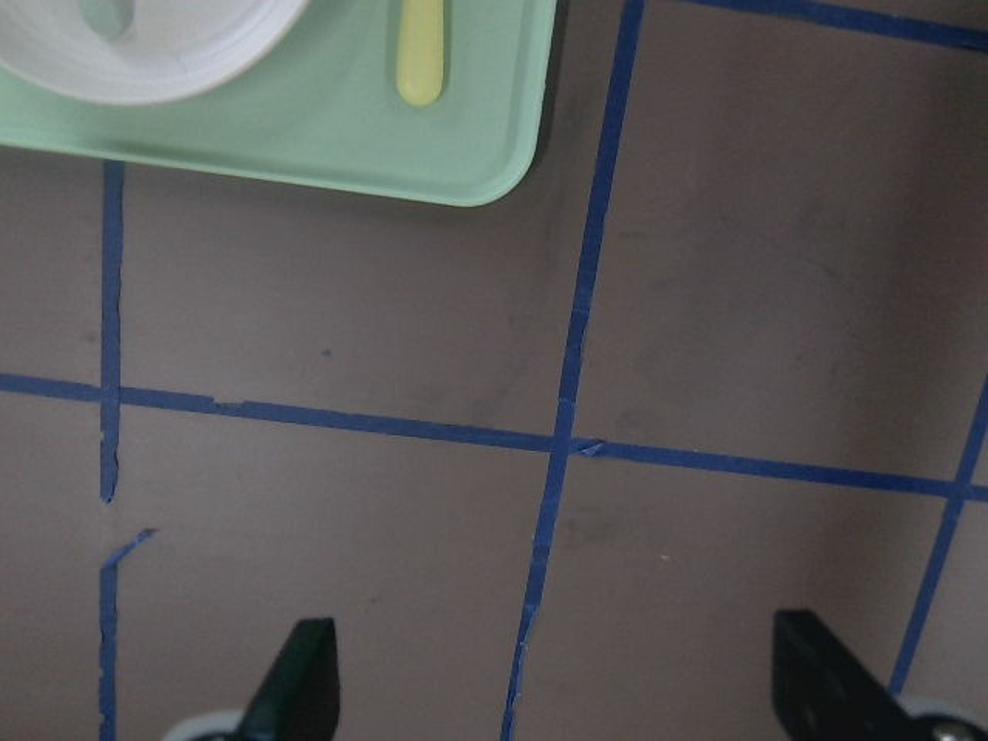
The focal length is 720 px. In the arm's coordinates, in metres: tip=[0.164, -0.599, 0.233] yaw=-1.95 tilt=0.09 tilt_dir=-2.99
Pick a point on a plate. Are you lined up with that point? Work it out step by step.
Plate: pixel (182, 47)
Where the gripper would land: (502, 401)
Error right in the image: about -0.148 m
Error up in the image: about 0.180 m
Image right, in the arm's axes = (cos(yaw), sin(yaw)) = (cos(-1.95), sin(-1.95)) = (-0.370, -0.929)
Image up, in the arm's axes = (-sin(yaw), cos(yaw)) = (0.929, -0.370)
Move = error right * image right + error up * image up = -0.148 * (-0.370, -0.929) + 0.180 * (0.929, -0.370) = (0.222, 0.071) m
Target = tip + move = (0.164, -0.599) + (0.222, 0.071) = (0.386, -0.528) m
Distance to move = sqrt(0.222^2 + 0.071^2) = 0.233 m
Lined up (within 0.02 m)? 0.233 >= 0.02, so no
